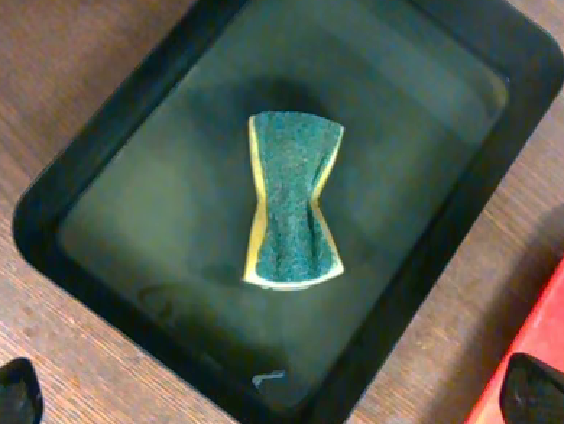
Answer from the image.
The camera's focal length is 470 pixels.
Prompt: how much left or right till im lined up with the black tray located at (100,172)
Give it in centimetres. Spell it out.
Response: Ten centimetres to the left

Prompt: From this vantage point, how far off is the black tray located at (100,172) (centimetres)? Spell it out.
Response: Twenty-six centimetres

